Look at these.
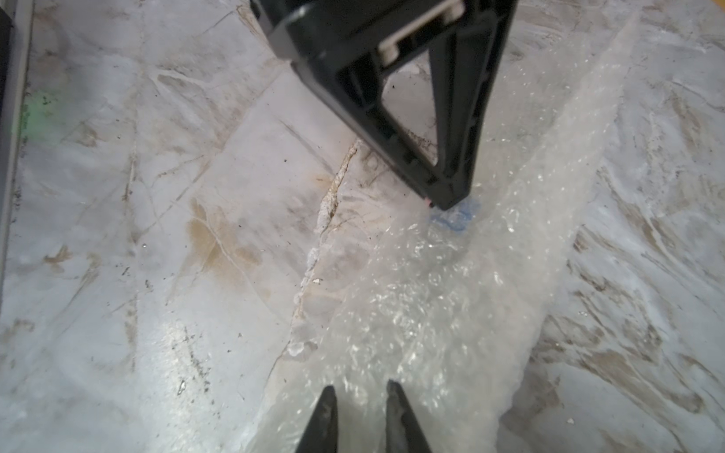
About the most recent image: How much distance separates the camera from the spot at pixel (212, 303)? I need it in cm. 16.2 centimeters
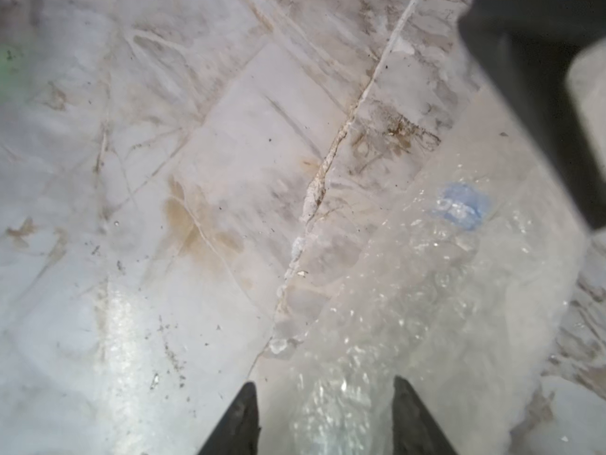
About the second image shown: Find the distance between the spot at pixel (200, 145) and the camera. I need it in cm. 19.5 centimeters
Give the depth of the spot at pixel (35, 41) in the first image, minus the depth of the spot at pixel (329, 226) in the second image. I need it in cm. 4.0 centimeters
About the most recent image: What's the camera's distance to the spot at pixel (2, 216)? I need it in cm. 17.1 centimeters
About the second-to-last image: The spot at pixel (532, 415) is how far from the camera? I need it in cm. 15.7 centimeters
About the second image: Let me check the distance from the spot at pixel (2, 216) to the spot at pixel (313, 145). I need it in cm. 16.8 centimeters
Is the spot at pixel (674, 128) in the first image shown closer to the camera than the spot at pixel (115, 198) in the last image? no
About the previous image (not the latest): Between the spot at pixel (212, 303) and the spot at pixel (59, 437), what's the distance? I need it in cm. 7.9 centimeters
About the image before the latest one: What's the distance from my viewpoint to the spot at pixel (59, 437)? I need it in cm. 13.2 centimeters
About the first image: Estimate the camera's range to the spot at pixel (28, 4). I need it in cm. 23.8 centimeters
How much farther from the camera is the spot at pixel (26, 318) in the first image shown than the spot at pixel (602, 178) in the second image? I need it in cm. 6.7 centimeters
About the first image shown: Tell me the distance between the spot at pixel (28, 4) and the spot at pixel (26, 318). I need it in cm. 24.5 centimeters
